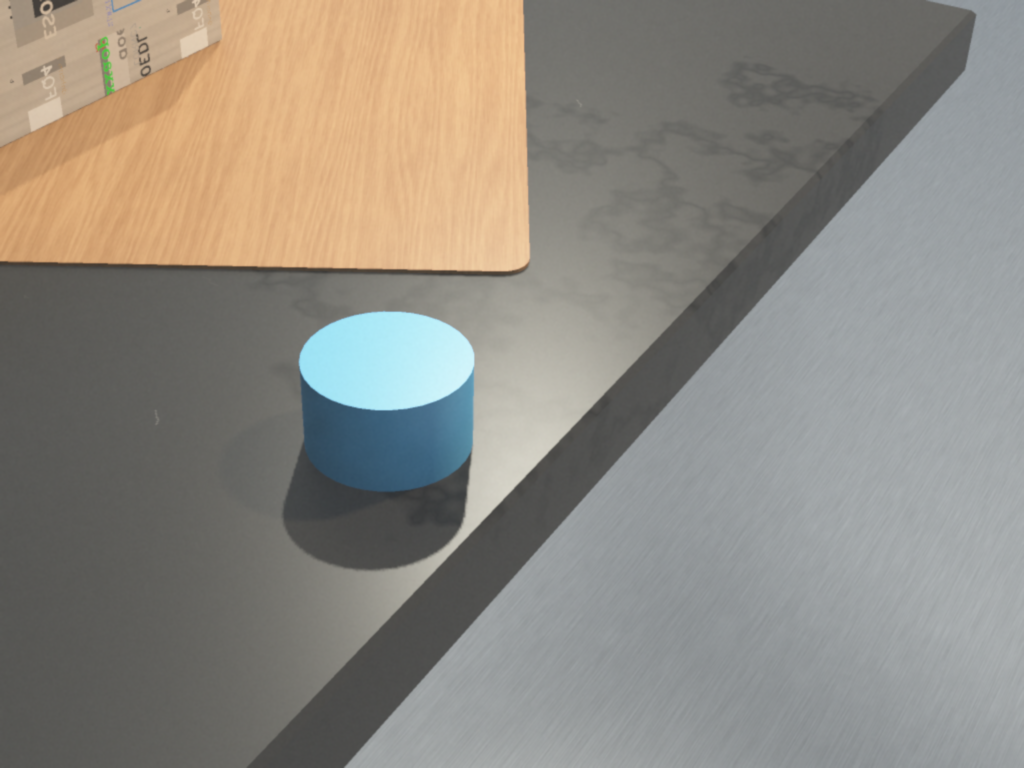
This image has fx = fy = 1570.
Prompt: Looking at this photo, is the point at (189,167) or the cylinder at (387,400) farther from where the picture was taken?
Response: The farther one is the point at (189,167).

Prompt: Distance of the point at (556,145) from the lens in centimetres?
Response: About 53.8 centimetres.

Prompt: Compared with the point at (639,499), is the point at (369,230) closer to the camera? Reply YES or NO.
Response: YES

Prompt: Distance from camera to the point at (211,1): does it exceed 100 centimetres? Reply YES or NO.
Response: NO

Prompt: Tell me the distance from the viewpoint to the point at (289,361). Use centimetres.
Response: I'd say 42.7 centimetres.

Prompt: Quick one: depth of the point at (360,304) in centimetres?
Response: Looks like 45.1 centimetres.

